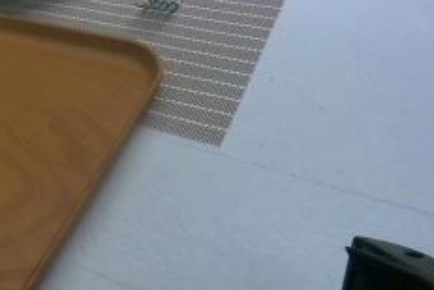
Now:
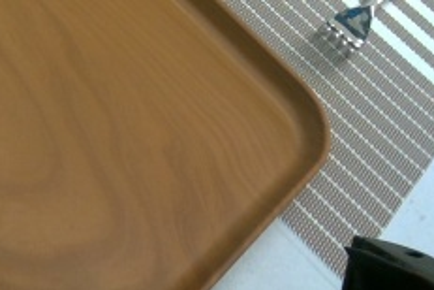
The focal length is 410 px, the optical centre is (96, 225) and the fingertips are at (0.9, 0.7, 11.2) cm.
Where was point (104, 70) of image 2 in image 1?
out of view
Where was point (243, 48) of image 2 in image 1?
[84, 43]
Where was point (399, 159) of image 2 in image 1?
[237, 52]
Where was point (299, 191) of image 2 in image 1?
[150, 103]
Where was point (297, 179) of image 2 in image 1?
[145, 96]
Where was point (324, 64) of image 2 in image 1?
[155, 25]
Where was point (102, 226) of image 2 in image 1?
[18, 186]
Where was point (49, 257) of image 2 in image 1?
out of view
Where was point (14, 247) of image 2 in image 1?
out of view
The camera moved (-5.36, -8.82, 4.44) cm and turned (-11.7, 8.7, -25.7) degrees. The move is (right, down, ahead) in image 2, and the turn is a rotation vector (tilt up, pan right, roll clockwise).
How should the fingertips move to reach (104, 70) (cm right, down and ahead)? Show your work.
Same point in image 1: out of view, so can't triangulate
Depth by eye ≈ 18.4 cm
Right of the camera = (x - centre x) × depth / focal length = (104 - 96) × 18.4 / 410 = 0.4 cm
Down from the camera = (y - centre y) × depth / focal length = (70 - 225) × 18.4 / 410 = -7.0 cm
Offset = (right, down, depth) - fingertips = (0.4, -7.0, 18.4) - (0.9, 0.7, 11.2) = (-0.5, -7.7, 7.2) cm
Between the fingers? no
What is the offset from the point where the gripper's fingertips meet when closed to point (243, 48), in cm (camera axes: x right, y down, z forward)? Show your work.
Same point in image 1: (84, 43)
Lens distortion: small
Corrected for the turn = (84, 43) rotated by (11.7, -8.7, 25.7) degrees = (129, -66)
Shift in x = 129 - 243 = -114 px
Pixels from centre = 129 - 96 = 33 px
Depth = (focal length × move right - pixels from centre × move ahead) / shift = (410 × (-5.36) - 33 × 4.44) / (-114) = (-2197.6 - 146.52) / (-114) = -2344.12 / (-114) = 20.6 cm
Right of the camera = (x - centre x) × depth / focal length = (243 - 96) × 20.6 / 410 = 7.4 cm
Down from the camera = (y - centre y) × depth / focal length = (48 - 225) × 20.6 / 410 = -8.9 cm
Offset = (right, down, depth) - fingertips = (7.4, -8.9, 20.6) - (0.9, 0.7, 11.2) = (6.5, -9.6, 9.4) cm
Between the fingers? no
